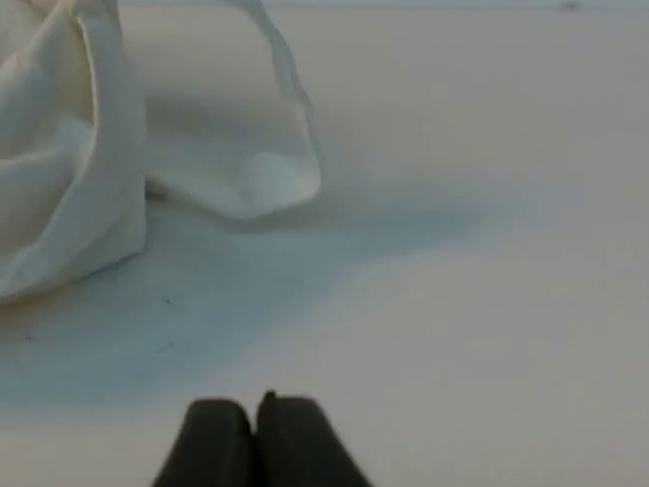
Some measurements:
<question>Please verify whether the lens is less than 50 cm from pixel (367, 258).</question>
<answer>yes</answer>
<question>Verify: pixel (520, 423) has smaller depth from the camera than pixel (503, 153).</question>
<answer>yes</answer>
<question>How far apart, point to point, are pixel (533, 116) and pixel (367, 258) in centimetres? Tell me briefly.</question>
<answer>Looks like 15 cm.</answer>
